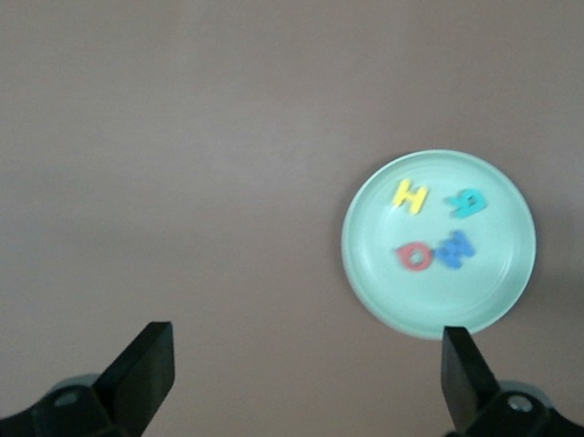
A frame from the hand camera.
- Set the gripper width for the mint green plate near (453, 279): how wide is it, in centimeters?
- Best guess: 20.1cm.
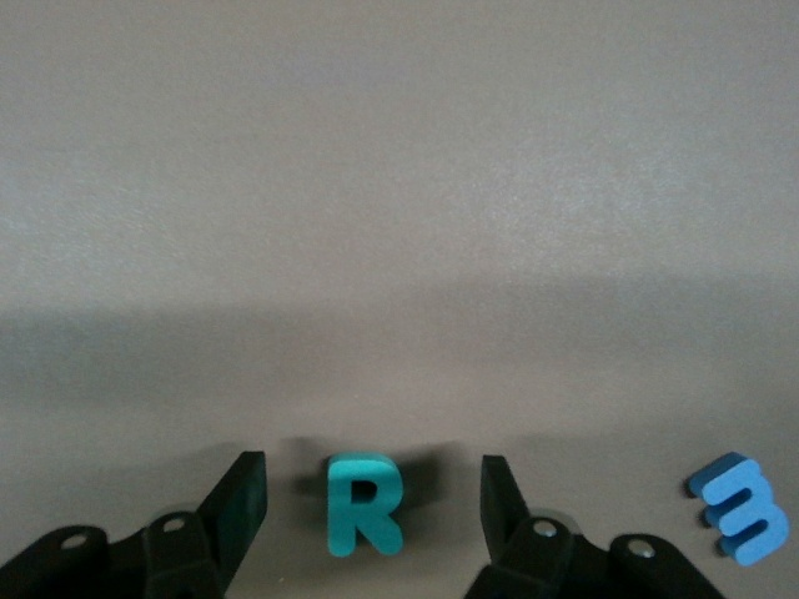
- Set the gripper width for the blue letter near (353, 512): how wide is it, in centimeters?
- Best guess: 2.4cm.
